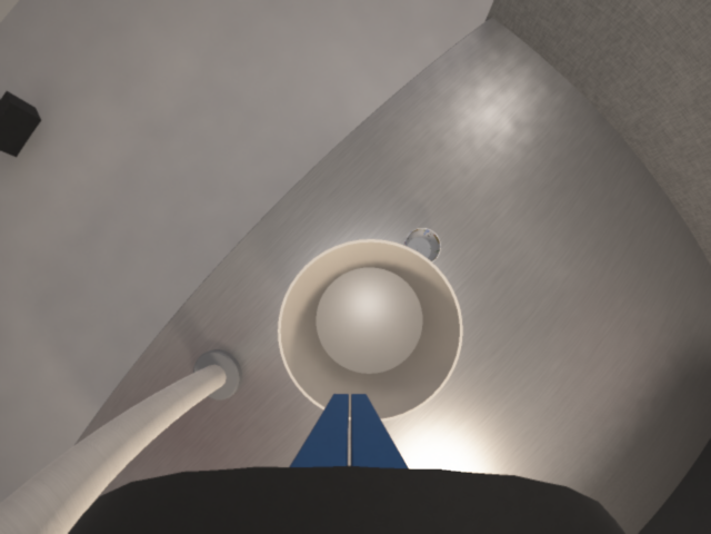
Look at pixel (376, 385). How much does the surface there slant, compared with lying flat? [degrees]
83°.
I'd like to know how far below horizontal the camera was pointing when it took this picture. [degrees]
86°.
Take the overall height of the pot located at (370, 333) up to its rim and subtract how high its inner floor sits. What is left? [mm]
178 mm.
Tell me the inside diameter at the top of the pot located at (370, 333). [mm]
215 mm.
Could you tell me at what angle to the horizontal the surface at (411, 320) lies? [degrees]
0°.
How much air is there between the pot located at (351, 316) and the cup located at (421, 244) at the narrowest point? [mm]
18 mm.
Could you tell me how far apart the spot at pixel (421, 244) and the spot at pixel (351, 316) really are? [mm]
169 mm.
